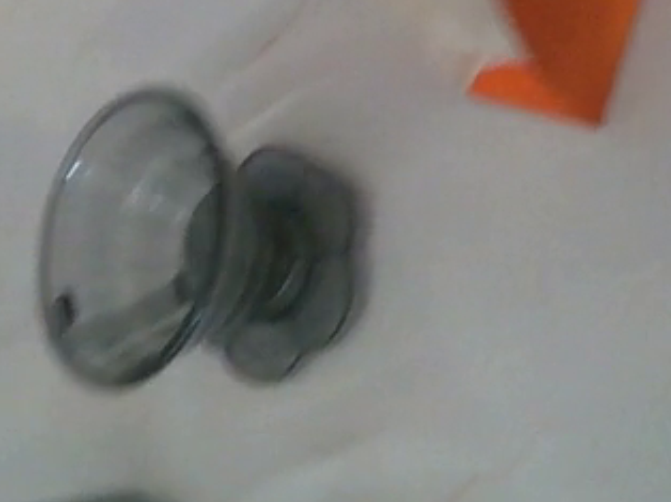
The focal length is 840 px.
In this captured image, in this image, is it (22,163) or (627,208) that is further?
(22,163)

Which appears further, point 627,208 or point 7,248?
point 7,248

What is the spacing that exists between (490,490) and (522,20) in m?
0.15

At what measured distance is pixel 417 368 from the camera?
0.31 m

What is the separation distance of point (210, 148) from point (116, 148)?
66 mm

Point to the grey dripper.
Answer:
[193, 236]

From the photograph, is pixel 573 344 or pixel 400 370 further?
pixel 400 370

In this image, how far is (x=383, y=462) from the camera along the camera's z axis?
31.0cm

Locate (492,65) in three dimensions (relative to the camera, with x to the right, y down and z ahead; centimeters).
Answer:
(5.2, -6.2, 27.4)

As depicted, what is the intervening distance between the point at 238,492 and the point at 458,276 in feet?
0.44

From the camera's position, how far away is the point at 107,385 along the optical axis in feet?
0.94

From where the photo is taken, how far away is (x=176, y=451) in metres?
0.38

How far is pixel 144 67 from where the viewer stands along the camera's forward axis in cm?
44.1

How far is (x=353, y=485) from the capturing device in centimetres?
31.7

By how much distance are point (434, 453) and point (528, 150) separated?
10.9cm

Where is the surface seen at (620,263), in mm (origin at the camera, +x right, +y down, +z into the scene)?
(89, 4, 261)

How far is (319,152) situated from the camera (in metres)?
0.35

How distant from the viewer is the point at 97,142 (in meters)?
0.32
